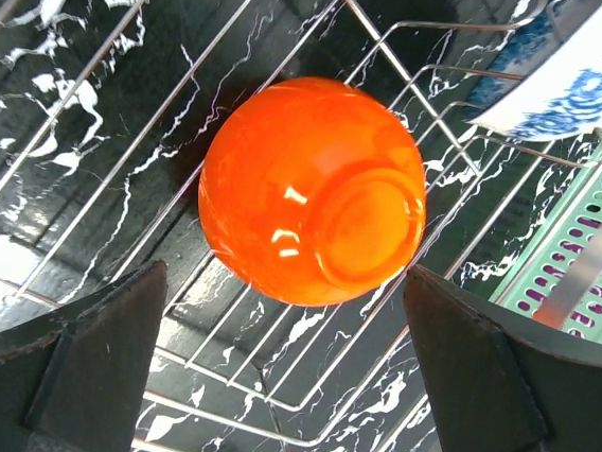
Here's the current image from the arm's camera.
1. The dish rack at (498,151) stays put; if you carried the orange bowl at (312,188) there, would you move it right or left across the image?
right
2. Suppose the orange bowl at (312,188) doesn't move. Would the dish rack at (498,151) have to travel farther from the camera or closer to the camera to reach it?
closer
